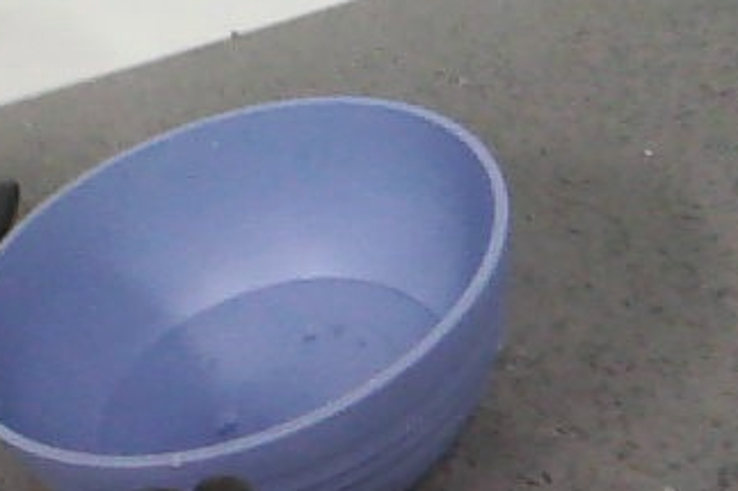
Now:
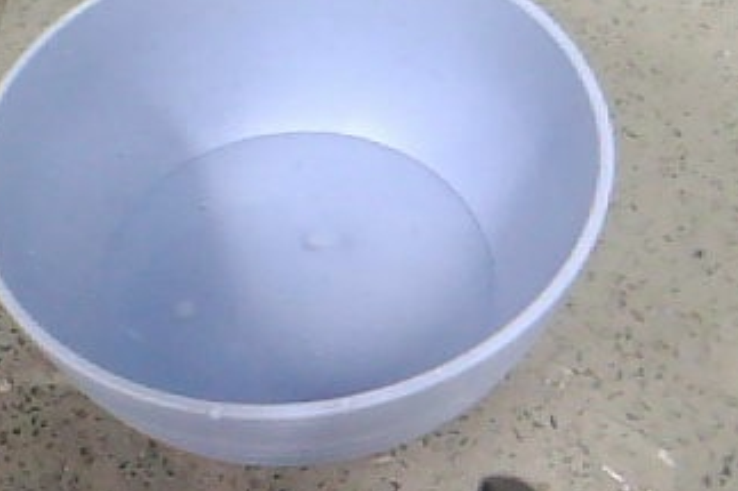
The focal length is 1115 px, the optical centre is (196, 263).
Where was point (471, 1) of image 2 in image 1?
[373, 121]
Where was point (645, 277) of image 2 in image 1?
[610, 339]
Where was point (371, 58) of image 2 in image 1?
[310, 201]
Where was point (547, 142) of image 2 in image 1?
[462, 213]
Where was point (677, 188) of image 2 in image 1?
[625, 263]
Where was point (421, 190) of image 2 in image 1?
[382, 306]
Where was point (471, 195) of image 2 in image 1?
[425, 295]
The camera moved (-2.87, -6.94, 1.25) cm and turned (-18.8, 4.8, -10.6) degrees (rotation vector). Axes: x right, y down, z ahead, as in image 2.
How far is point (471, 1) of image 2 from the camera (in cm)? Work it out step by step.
Match in image 1: (373, 121)
Lens distortion: small
Corrected for the turn = (373, 121) rotated by (18.8, -4.8, 10.6) degrees = (351, -245)
Parallax in y = -245 - 1 = -246 px
Pixels from centre = -245 - 263 = -508 px
Depth = (focal length · move down - pixels from centre · move ahead) / parallax = (1115 · (-6.94) - (-508) · 1.25) / (-246) = (-7738.1 - (-635)) / (-246) = -7103.1 / (-246) = 28.9 cm
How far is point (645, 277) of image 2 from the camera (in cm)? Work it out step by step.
Match in image 1: (610, 339)
Lens distortion: small
Corrected for the turn = (610, 339) rotated by (18.8, -4.8, 10.6) degrees = (527, 39)
Parallax in y = 39 - 277 = -238 px
Pixels from centre = 39 - 263 = -224 px
Depth = (focal length · move down - pixels from centre · move ahead) / parallax = (1115 · (-6.94) - (-224) · 1.25) / (-238) = (-7738.1 - (-280)) / (-238) = -7458.1 / (-238) = 31.3 cm
